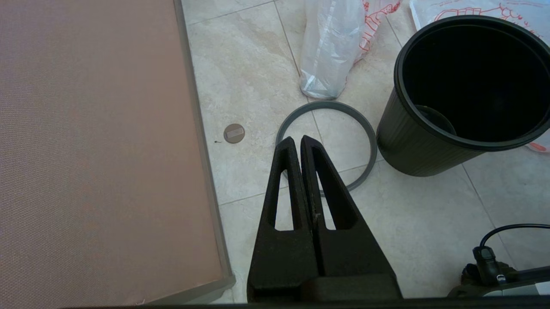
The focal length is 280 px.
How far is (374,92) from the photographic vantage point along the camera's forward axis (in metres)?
0.727

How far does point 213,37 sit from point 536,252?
960mm

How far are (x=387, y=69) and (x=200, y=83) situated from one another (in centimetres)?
51.1

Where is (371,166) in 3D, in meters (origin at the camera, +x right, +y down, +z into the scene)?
(0.226, 0.022, 0.664)

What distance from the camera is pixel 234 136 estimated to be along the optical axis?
716mm

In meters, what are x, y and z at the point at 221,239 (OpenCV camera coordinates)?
(-0.114, 0.172, 0.581)

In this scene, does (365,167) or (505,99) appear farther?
(365,167)

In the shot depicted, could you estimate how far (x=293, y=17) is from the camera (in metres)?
0.828

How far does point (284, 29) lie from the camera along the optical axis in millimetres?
823

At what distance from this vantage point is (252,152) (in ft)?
2.292

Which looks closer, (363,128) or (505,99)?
(505,99)

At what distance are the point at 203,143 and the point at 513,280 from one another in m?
0.635

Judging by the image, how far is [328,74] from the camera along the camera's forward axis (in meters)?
0.681

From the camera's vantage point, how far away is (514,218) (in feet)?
2.019

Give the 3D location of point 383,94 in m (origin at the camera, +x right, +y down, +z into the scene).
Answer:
(0.277, -0.163, 0.724)

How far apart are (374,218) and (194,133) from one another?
0.456 metres

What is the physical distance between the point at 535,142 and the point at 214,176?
754 millimetres

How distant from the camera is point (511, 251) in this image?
594 millimetres

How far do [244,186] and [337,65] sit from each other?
0.364m

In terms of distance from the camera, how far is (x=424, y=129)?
41.9 cm

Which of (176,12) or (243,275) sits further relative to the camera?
(176,12)
